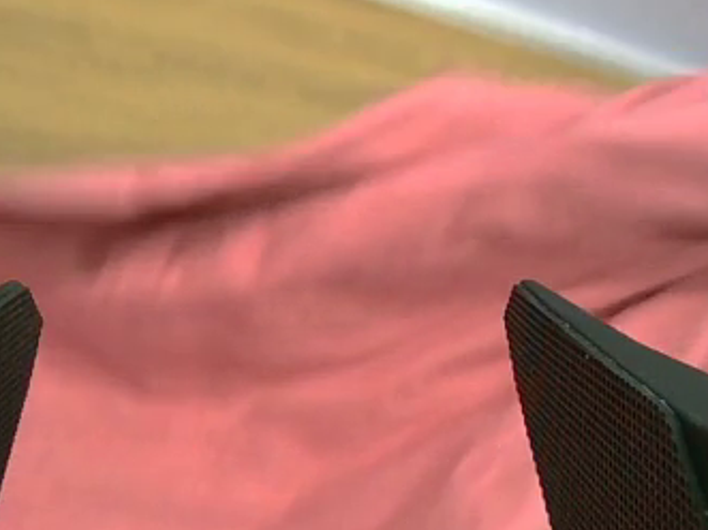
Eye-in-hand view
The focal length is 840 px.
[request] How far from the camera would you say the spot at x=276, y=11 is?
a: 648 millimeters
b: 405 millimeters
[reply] a: 648 millimeters
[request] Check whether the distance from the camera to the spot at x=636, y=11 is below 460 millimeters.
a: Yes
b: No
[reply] b: No
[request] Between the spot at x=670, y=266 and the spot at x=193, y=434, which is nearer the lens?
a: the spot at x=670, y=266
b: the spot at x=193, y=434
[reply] a: the spot at x=670, y=266
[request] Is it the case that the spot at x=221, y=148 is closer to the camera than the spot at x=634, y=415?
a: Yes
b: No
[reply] b: No
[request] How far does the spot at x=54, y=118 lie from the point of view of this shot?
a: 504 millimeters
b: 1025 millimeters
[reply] a: 504 millimeters
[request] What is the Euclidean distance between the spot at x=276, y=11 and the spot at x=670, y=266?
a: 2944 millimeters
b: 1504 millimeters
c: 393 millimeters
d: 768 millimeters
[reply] c: 393 millimeters
